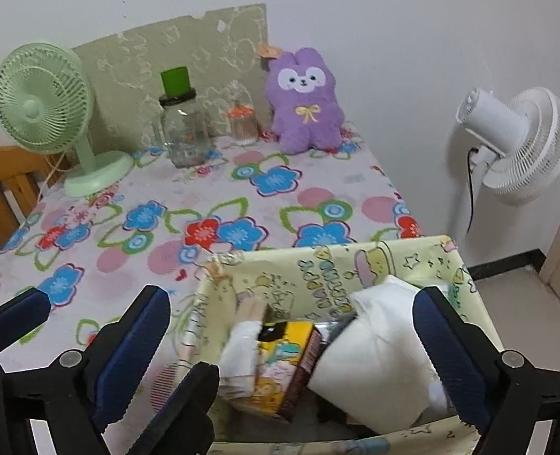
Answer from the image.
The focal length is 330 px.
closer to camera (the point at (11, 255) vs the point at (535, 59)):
the point at (11, 255)
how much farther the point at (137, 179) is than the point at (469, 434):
479 mm
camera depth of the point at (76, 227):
503 mm
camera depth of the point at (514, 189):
565 mm
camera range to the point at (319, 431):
221 mm
